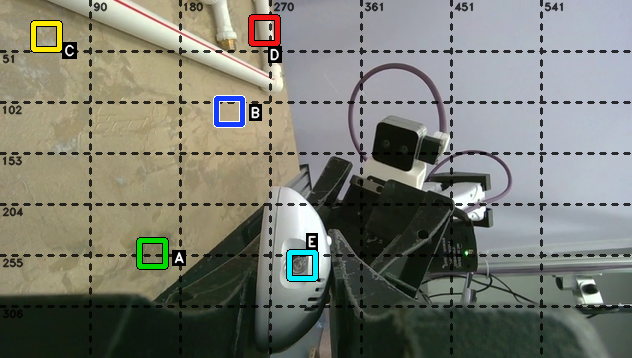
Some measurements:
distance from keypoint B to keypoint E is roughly forty centimetres
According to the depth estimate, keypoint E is nine centimetres from the camera.
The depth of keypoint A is twenty-eight centimetres.
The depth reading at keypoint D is fifty-eight centimetres.
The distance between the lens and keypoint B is forty-five centimetres.
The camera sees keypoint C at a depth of twenty-one centimetres.
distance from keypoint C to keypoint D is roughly forty-one centimetres
